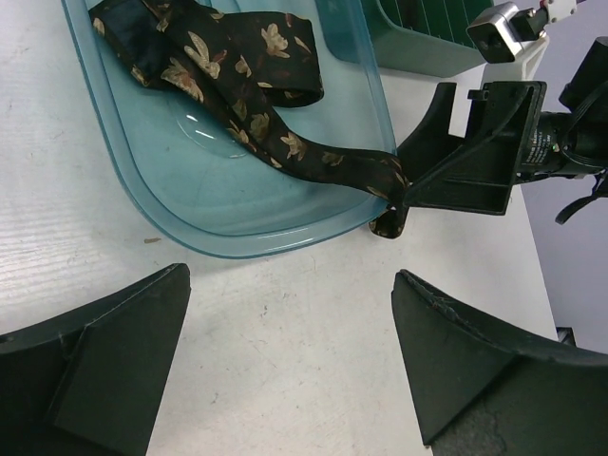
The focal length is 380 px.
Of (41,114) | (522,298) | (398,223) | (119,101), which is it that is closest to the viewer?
(41,114)

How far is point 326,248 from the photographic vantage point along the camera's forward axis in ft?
1.25

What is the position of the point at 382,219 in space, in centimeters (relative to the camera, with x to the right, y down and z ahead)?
(8.3, -1.3, 38.6)

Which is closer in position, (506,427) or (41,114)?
(506,427)

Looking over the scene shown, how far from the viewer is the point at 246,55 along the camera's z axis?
29.9 centimetres

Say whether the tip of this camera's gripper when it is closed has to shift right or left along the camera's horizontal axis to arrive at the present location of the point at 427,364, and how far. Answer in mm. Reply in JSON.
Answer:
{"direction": "right", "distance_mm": 41}

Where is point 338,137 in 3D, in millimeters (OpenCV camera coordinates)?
(41, -107, 420)

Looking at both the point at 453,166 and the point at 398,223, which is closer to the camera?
the point at 453,166

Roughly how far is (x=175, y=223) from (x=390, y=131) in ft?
0.72

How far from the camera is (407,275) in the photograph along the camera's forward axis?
133 millimetres

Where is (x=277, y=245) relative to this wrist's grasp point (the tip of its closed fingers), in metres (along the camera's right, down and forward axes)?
(-0.011, -0.008, 0.099)

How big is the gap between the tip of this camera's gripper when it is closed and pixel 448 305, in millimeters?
66

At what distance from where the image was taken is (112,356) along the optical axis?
0.299 ft

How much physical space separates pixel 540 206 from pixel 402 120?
429mm

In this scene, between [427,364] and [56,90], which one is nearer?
[427,364]

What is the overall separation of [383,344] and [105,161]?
0.33 m

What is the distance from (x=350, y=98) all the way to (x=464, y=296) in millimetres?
319

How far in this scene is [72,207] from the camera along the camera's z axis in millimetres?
247

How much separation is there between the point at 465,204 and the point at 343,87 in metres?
0.22

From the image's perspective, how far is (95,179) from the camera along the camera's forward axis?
0.847 feet

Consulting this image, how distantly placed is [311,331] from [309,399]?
0.201 feet

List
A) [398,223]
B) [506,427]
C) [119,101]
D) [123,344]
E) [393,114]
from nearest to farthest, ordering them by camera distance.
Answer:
[506,427] → [123,344] → [119,101] → [398,223] → [393,114]

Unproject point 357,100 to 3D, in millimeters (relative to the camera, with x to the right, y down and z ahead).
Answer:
(67, -159, 450)

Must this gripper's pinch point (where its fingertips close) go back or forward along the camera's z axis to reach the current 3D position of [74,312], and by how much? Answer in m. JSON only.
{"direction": "back", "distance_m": 0.054}

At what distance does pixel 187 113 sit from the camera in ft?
1.01

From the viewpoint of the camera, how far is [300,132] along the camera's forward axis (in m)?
0.38

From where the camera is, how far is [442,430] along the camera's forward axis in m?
0.10
